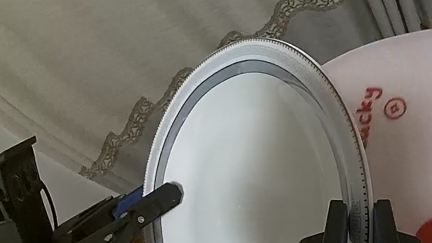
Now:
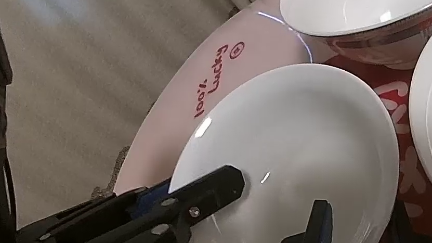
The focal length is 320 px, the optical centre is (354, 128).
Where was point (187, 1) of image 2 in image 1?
out of view
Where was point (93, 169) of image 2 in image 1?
[146, 82]
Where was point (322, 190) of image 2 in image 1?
out of view
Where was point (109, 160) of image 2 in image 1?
[167, 77]
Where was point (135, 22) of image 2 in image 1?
out of view
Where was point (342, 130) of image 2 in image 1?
out of view
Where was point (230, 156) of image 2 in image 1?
out of view
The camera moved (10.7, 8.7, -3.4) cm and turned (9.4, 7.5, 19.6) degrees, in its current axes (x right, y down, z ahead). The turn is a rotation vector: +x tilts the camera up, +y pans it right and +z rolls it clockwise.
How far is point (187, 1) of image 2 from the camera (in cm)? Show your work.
In image 1: out of view, so can't triangulate
Estimated depth ≈ 72.6 cm
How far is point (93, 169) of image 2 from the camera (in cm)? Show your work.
In image 1: (146, 82)
Lens distortion: too large to triangulate
Estimated depth ≈ 72.3 cm
